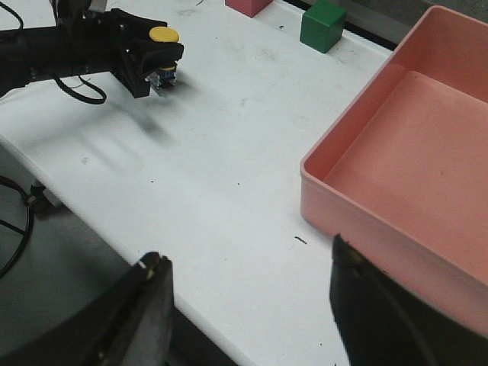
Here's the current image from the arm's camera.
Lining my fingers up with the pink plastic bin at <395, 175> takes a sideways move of 18.1 centimeters right.
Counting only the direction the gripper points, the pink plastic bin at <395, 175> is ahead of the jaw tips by 33.1 centimeters.
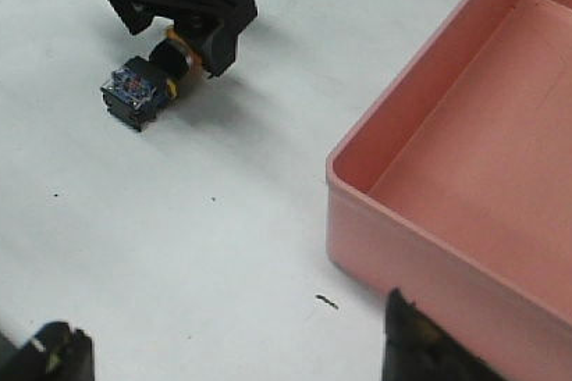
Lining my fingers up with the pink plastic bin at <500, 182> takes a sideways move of 18.1 centimeters right.
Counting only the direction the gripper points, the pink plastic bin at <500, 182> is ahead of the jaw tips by 33.1 centimeters.
